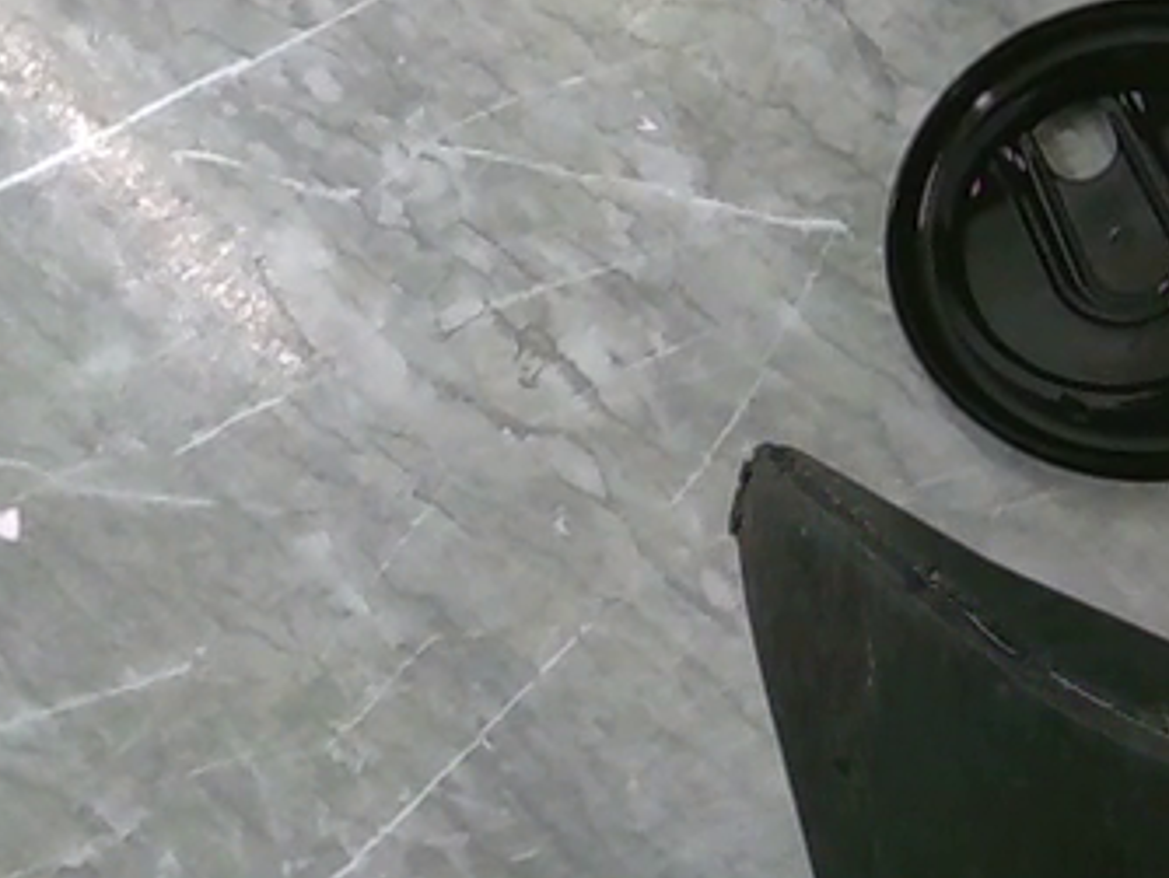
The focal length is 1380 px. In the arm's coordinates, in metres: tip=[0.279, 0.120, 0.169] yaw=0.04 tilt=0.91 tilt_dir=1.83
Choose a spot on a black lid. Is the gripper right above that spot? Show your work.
Black lid: at (1153, 229)
Spot straight below the gripper: (566, 392)
Offset right in the picture ≈ 0.116 m
Offset up in the picture ≈ 0.034 m
Picture right, in the arm's axes = (cos(yaw), sin(yaw)) = (cos(0.04), sin(0.04)) = (0.999, 0.040)
Picture up, in the arm's axes = (-sin(yaw), cos(yaw)) = (-0.040, 0.999)
Move = offset right × picture right + offset up × picture up = 0.116 × (0.999, 0.040) + 0.034 × (-0.040, 0.999) = (0.115, 0.039) m
Target = tip + move = (0.279, 0.120) + (0.115, 0.039) = (0.394, 0.159) m
Distance to move = √(0.115² + 0.039²) = 0.121 m
Lined up (within 0.02 m)? 0.121 ≥ 0.02, so no
